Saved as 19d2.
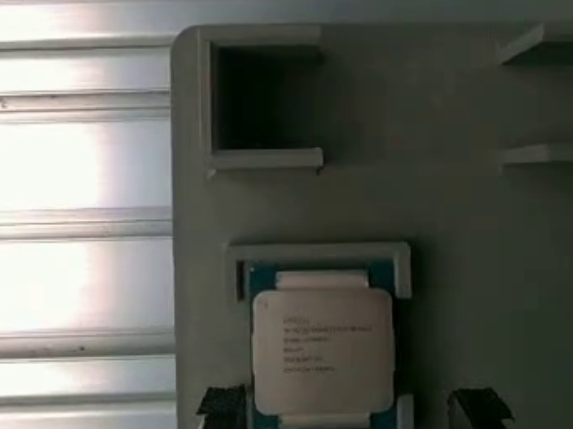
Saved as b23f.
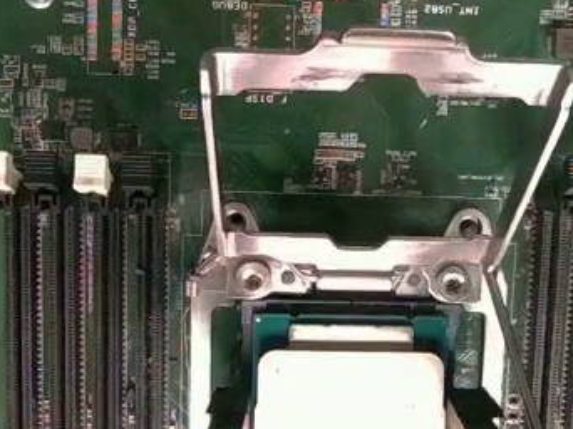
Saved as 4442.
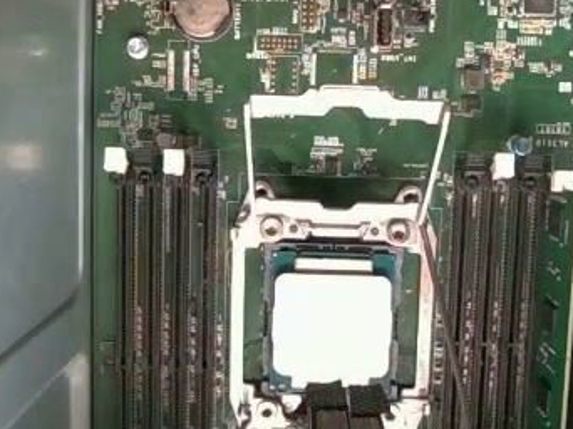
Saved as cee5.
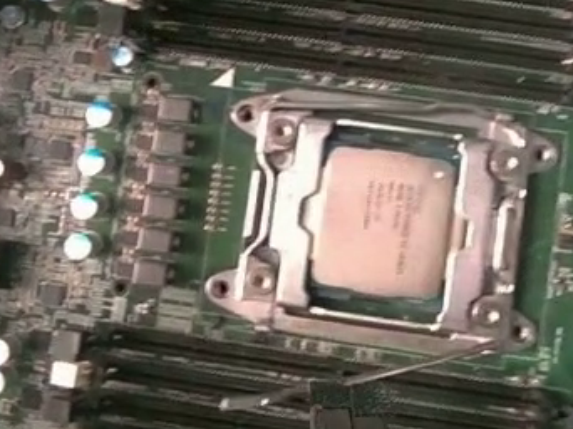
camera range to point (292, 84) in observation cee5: 213 millimeters
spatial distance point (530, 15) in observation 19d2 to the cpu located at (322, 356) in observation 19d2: 132 millimeters
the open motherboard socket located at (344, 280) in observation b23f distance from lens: 156 millimeters
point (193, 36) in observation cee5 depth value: 213 millimeters
